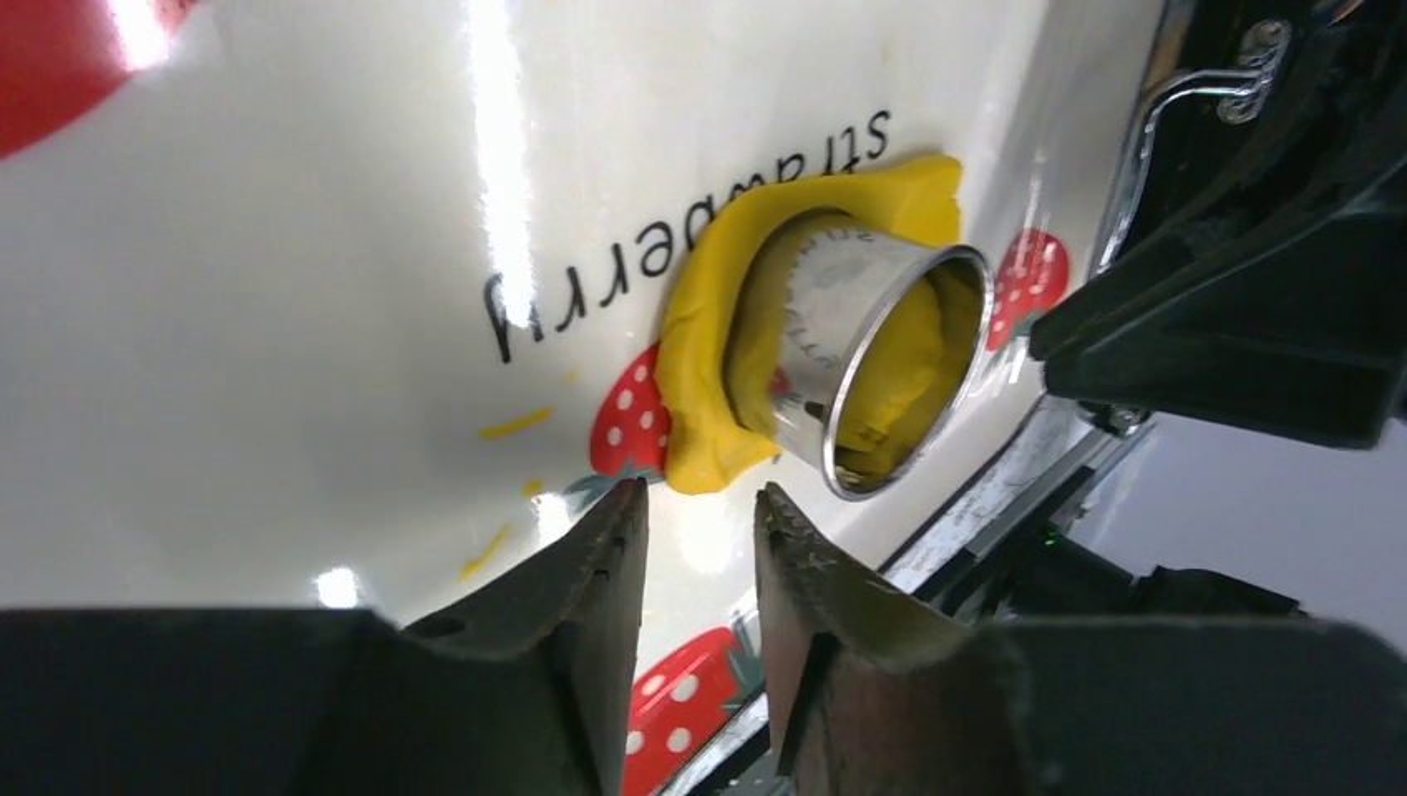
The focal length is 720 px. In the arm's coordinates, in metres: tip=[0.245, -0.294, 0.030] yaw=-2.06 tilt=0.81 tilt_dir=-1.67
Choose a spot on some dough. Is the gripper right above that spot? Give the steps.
Dough: at (697, 365)
Where the gripper would land: (647, 461)
Offset right in the image ≈ 0.009 m
Offset up in the image ≈ 0.024 m
Image right, in the arm's axes = (cos(yaw), sin(yaw)) = (cos(-2.06), sin(-2.06)) = (-0.470, -0.883)
Image up, in the arm's axes = (-sin(yaw), cos(yaw)) = (0.883, -0.470)
Move = offset right × image right + offset up × image up = 0.009 × (-0.470, -0.883) + 0.024 × (0.883, -0.470) = (0.017, -0.019) m
Target = tip + move = (0.245, -0.294) + (0.017, -0.019) = (0.262, -0.313) m
Distance to move = √(0.017² + (-0.019)²) = 0.025 m
Lined up (within 0.02 m)? 0.025 ≥ 0.02, so no
